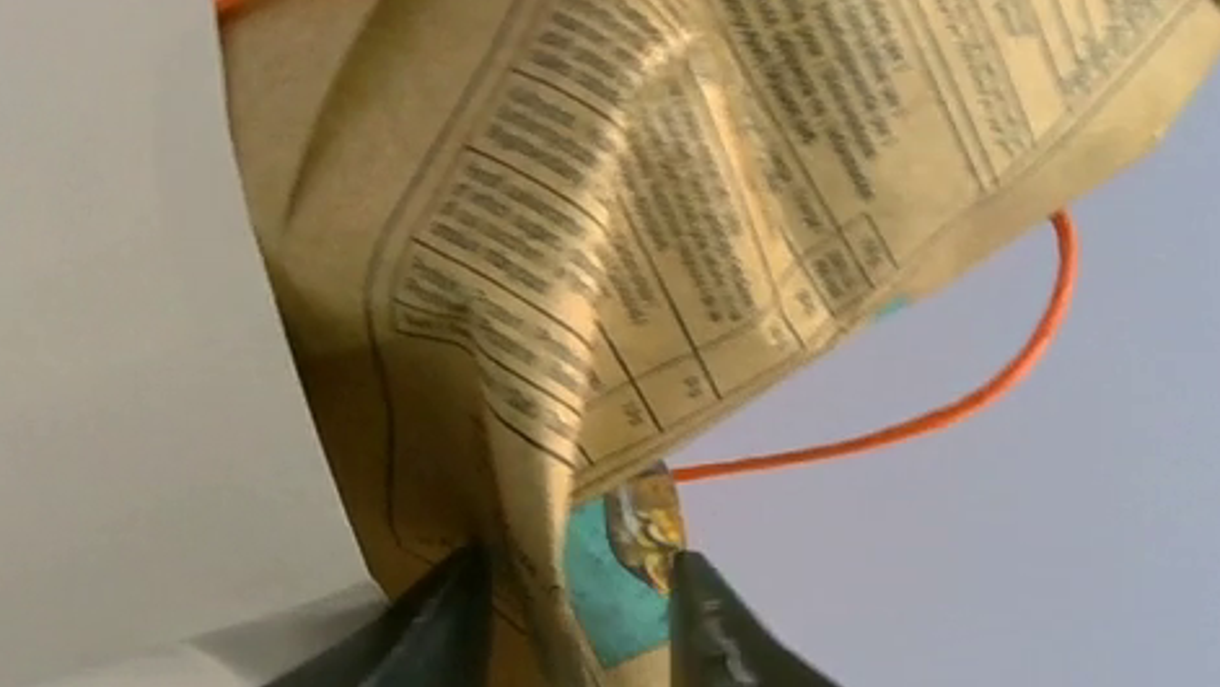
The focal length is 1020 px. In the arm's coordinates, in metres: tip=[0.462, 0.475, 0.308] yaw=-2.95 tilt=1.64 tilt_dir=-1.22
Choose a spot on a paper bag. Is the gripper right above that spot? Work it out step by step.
Paper bag: at (620, 107)
Going straight down, the gripper lands at: (574, 571)
Error right in the image ~ -0.051 m (measured parallel to the ground, though from here the point appears right of the landing spot)
Error up in the image ~ 0.025 m
Image right, in the arm's axes = (cos(yaw), sin(yaw)) = (cos(-2.95), sin(-2.95)) = (-0.982, -0.190)
Image up, in the arm's axes = (-sin(yaw), cos(yaw)) = (0.190, -0.982)
Move = error right * image right + error up * image up = -0.051 * (-0.982, -0.190) + 0.025 * (0.190, -0.982) = (0.055, -0.015) m
New position = tip + move = (0.462, 0.475) + (0.055, -0.015) = (0.517, 0.460) m
Length of the move = sqrt(0.055**2 + (-0.015)**2) = 0.057 m
Lined up (within 0.02 m)? 0.057 >= 0.02, so no
